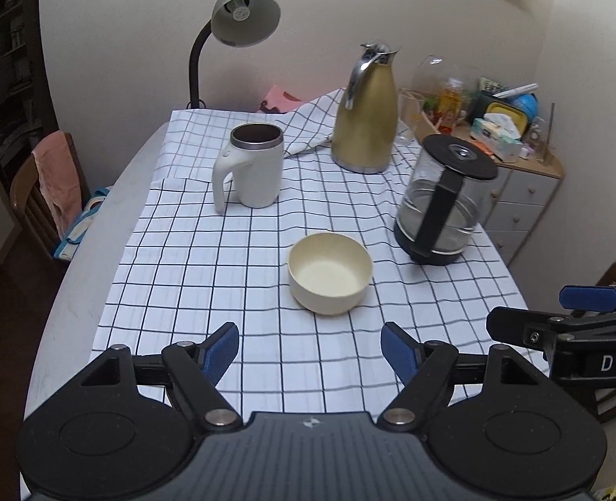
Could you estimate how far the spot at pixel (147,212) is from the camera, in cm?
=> The spot at pixel (147,212) sits about 50.8 centimeters away.
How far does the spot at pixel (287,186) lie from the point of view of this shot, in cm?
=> Around 58.4 centimeters.
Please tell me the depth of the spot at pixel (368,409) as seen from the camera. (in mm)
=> The spot at pixel (368,409) sits about 309 millimeters away.
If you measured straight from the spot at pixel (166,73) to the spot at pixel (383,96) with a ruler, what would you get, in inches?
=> Close to 26.8 inches.
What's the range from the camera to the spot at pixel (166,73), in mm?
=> 760 millimeters.
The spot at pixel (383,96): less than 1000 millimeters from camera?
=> Yep
